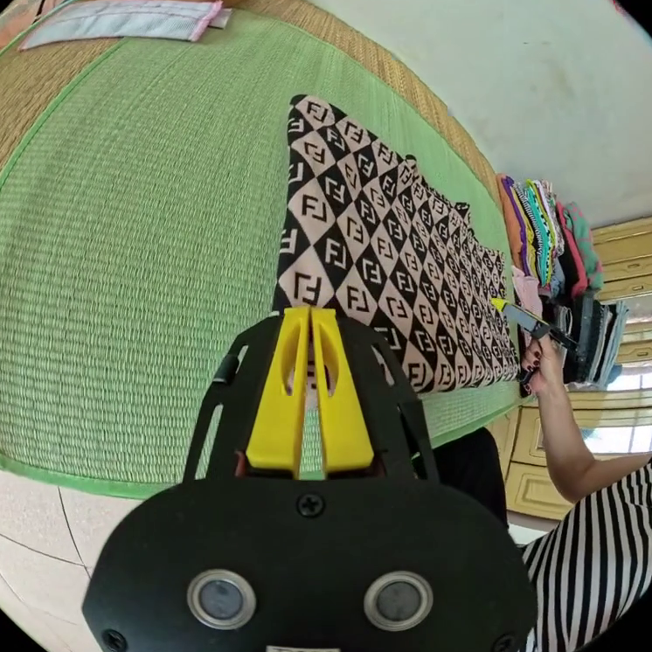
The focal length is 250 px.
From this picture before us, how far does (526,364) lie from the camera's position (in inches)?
24.96

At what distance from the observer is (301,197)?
17.6 cm

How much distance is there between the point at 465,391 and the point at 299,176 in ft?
1.285

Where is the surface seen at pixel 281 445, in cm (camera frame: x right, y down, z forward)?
(-1.2, 3.4, 6.6)

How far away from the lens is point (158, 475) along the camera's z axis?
0.126m

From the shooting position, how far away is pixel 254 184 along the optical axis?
0.626 feet

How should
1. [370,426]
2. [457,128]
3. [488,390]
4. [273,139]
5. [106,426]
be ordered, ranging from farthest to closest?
[457,128]
[488,390]
[273,139]
[106,426]
[370,426]

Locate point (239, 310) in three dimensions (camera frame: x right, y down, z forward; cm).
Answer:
(-6.4, -1.1, 17.6)

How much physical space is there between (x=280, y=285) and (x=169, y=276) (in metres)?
0.079

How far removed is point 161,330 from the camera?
142 mm

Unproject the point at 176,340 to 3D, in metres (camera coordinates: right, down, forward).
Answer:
(-0.100, 0.010, 0.148)

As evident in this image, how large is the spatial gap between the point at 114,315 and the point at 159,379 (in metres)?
0.052

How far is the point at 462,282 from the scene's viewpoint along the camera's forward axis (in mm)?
343

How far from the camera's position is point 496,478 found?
1.109ft

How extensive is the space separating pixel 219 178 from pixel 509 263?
0.857 metres

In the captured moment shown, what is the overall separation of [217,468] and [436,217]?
40.2 centimetres

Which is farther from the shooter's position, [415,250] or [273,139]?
[415,250]

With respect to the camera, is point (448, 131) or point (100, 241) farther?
point (448, 131)

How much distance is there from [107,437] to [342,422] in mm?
156

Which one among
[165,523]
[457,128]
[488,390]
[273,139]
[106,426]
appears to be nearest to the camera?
[165,523]

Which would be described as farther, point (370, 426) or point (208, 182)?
point (208, 182)

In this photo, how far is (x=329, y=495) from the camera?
0.165ft

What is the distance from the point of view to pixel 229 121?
0.177m
